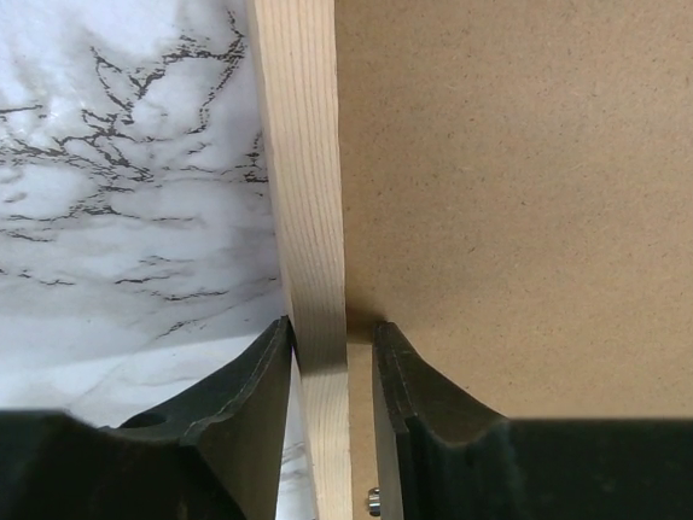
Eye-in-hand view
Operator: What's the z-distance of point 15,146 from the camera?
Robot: 104 mm
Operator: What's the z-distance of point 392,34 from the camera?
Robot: 111 mm
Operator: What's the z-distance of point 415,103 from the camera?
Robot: 122 mm
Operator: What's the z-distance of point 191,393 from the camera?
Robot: 88 mm
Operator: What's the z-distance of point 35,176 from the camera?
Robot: 109 mm
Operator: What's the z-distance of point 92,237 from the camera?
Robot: 120 mm
